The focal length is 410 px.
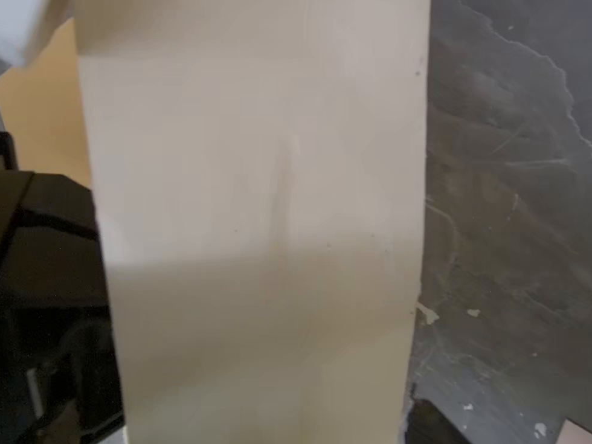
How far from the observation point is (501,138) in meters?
0.255

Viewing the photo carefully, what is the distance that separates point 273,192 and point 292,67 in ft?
0.079

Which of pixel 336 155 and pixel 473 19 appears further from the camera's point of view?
pixel 473 19

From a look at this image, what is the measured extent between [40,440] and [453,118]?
25.4cm

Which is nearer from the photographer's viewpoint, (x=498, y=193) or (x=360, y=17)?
(x=360, y=17)

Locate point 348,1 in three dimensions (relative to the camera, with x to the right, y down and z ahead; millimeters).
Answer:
(11, -43, 85)

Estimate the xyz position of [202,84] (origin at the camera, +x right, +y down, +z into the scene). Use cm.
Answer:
(-1.8, -2.5, 7.4)

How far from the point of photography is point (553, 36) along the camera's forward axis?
264mm

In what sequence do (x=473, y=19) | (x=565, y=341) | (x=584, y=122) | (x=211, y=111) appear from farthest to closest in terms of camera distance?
(x=473, y=19)
(x=584, y=122)
(x=565, y=341)
(x=211, y=111)

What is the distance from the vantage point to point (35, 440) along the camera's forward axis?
7.5 centimetres

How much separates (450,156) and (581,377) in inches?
4.72

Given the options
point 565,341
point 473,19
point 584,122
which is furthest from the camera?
point 473,19

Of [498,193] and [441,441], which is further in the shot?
[498,193]

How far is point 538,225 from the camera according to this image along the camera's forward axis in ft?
0.798

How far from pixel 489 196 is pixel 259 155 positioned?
0.661 ft

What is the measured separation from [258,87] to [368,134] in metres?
0.029

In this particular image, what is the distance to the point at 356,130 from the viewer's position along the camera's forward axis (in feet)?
0.305

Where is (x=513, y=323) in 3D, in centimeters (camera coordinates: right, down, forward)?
(10.9, 4.8, 23.5)

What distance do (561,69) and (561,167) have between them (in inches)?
2.23

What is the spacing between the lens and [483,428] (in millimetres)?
227

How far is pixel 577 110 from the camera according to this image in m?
0.253

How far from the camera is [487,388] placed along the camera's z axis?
23.0cm

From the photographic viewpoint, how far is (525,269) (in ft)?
0.786
